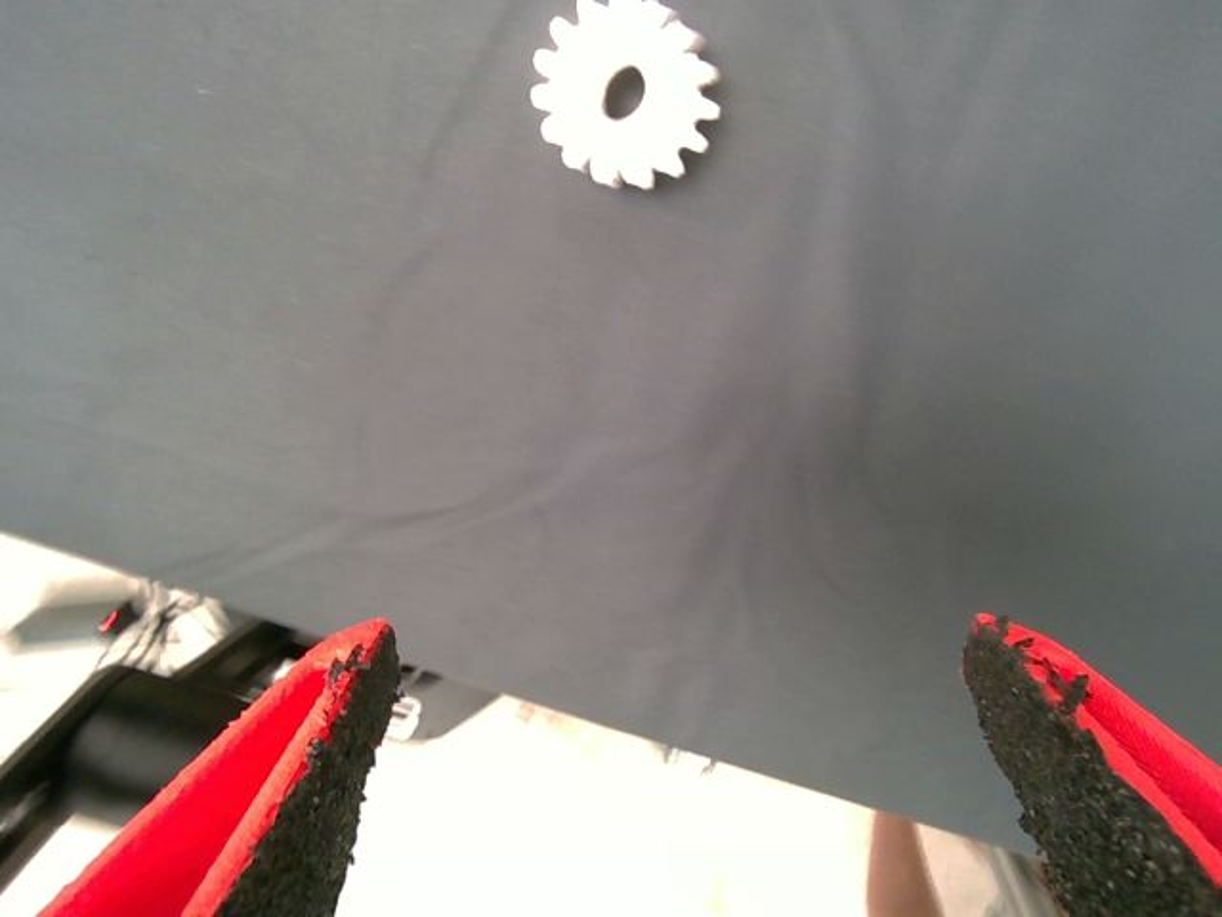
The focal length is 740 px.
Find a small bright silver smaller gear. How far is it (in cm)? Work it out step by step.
Position in the image: (621, 37)
Endpoints: (531, 94), (703, 94)
Apparent span = 703 − 531 = 172 px
Actual span ≈ 5.5 cm
Distance = focal length × actual span / apparent span = 740 × 5.5 / 172 = 23.7 cm
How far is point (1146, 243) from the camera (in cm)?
24.5
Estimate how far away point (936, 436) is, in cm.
27.4
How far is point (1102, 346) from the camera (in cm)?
25.7
